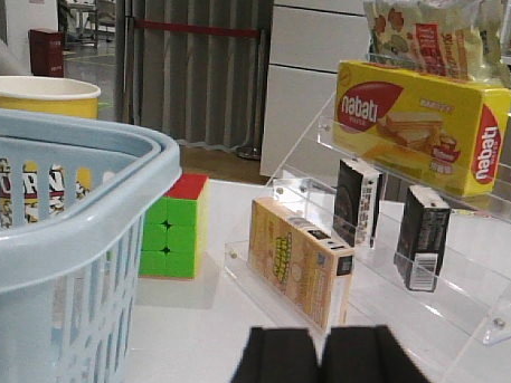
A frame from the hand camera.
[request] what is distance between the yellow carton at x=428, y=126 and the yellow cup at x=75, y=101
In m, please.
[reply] approximately 0.337 m
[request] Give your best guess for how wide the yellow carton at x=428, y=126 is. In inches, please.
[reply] approximately 3.6 in
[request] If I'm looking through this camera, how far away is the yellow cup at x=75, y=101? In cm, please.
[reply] approximately 53.6 cm
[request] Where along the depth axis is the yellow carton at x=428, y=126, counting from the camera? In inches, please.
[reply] approximately 19.1 in
